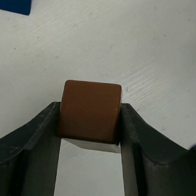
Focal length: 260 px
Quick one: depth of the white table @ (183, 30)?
Close to 28.3 cm.

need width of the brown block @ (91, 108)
3.2 cm, roughly.

